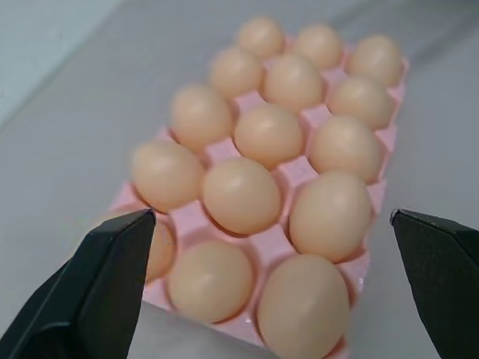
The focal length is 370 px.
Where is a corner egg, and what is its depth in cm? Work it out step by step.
Location: (303, 307)
Endpoints: (257, 308), (349, 308)
Size in pixels = 349 - 257 = 92 px
Physical size: about 3.8 cm
Depth = focal length * physical size / size in pixels = 370 * 3.8 / 92 = 15.3 cm
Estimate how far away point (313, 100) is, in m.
0.226
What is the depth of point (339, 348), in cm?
14.9
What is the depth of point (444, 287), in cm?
7.9
